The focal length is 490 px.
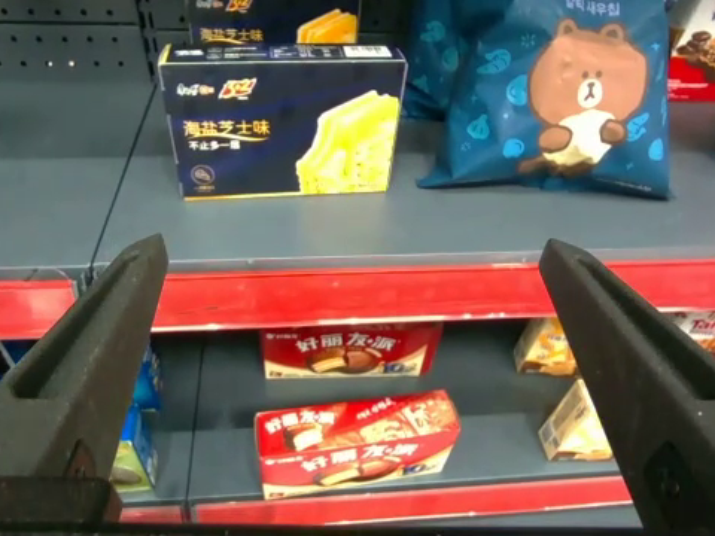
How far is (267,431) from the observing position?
55.6 centimetres

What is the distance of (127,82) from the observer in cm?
50.9

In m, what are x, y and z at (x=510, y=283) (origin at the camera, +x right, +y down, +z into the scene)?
(0.108, 0.011, 0.354)

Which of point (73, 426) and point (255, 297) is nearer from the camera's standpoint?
point (73, 426)

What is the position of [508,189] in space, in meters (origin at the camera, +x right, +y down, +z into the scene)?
(0.126, -0.065, 0.416)

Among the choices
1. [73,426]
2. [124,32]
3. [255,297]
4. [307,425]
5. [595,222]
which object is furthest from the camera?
[307,425]

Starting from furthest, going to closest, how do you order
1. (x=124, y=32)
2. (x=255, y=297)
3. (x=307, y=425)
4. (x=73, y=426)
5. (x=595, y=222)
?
1. (x=307, y=425)
2. (x=124, y=32)
3. (x=595, y=222)
4. (x=255, y=297)
5. (x=73, y=426)

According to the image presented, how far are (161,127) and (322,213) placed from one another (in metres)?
0.20

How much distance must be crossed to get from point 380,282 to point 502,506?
51.4cm

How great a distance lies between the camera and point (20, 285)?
30.0 cm

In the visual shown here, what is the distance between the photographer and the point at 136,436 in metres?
0.52

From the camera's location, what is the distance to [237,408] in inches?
27.22

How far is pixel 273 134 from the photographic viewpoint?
13.56 inches

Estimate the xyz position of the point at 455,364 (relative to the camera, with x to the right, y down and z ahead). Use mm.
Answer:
(155, 155, 794)

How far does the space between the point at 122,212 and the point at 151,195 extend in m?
0.03

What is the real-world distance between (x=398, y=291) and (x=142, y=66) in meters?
0.38

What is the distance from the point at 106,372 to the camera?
0.09 meters

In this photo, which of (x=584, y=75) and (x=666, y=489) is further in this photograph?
(x=584, y=75)

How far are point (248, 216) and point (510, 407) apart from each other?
555mm

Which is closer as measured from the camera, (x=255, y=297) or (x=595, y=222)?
(x=255, y=297)

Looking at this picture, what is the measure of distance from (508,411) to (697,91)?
0.47 m

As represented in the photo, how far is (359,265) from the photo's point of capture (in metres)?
0.34

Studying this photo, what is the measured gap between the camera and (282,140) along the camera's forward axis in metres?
0.35
